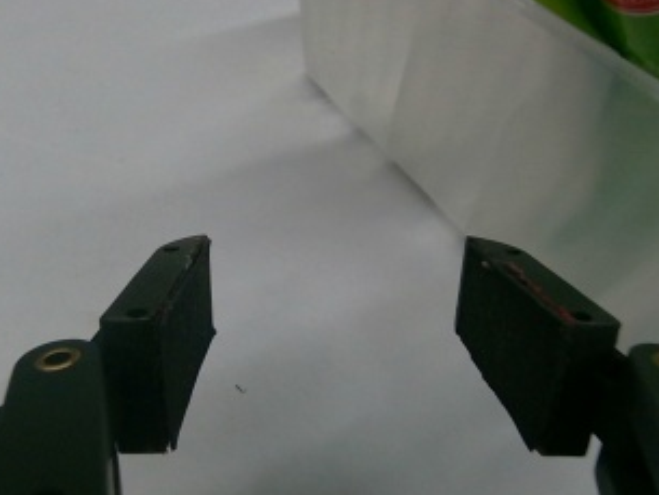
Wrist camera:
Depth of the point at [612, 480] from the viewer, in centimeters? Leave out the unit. 6.7
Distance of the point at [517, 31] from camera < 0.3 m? yes
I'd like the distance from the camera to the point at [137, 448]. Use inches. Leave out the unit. 2.8
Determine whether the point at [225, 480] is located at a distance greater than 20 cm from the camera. no
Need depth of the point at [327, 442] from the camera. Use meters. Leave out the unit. 0.146
